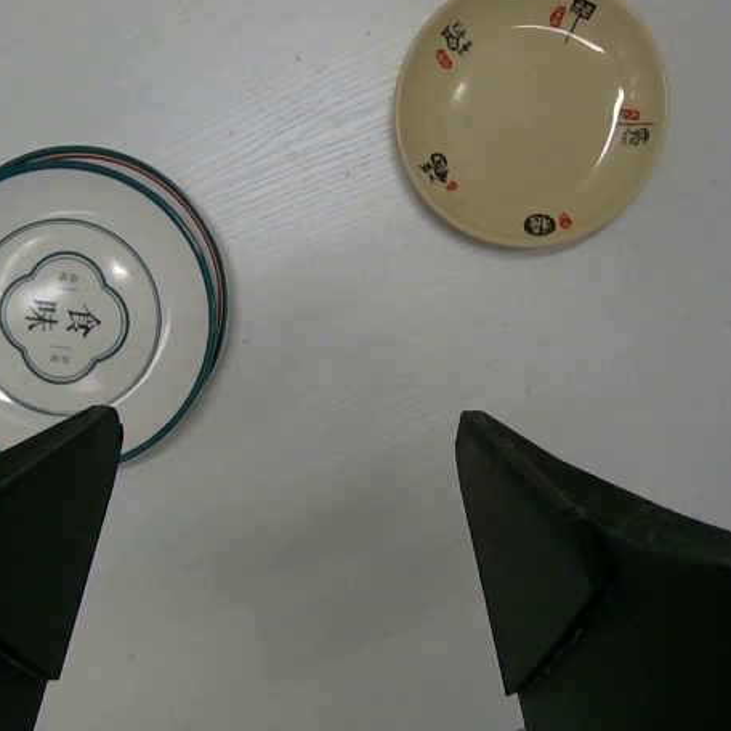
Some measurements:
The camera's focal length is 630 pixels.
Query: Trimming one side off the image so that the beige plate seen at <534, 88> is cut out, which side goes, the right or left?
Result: Right
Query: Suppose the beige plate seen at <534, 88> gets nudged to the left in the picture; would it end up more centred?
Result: Yes
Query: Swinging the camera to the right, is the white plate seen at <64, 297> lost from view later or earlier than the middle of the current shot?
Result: Earlier
